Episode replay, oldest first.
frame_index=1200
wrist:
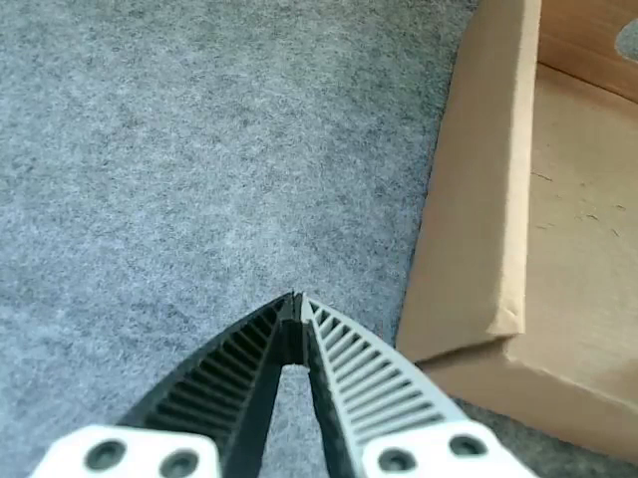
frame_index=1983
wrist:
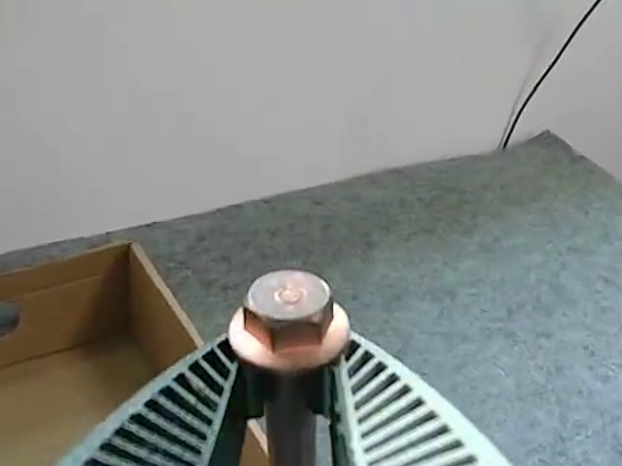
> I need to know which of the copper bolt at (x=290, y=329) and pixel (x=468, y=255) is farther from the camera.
pixel (x=468, y=255)
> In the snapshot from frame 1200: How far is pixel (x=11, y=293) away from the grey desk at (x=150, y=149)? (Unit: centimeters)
approximately 6.9 centimeters
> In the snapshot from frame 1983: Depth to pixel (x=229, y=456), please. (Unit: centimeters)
approximately 10.3 centimeters
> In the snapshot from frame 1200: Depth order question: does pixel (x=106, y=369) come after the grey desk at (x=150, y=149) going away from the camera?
no
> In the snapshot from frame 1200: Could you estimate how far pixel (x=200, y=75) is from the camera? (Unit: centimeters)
approximately 19.5 centimeters
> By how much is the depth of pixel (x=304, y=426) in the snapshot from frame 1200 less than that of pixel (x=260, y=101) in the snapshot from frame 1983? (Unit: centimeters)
33.7 centimeters
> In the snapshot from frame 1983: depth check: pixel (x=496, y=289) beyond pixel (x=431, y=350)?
yes
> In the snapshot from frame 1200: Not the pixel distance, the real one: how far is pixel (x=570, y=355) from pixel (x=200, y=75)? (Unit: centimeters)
approximately 19.0 centimeters
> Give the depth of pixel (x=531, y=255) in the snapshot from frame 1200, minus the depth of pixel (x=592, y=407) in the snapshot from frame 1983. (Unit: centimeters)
-20.0 centimeters
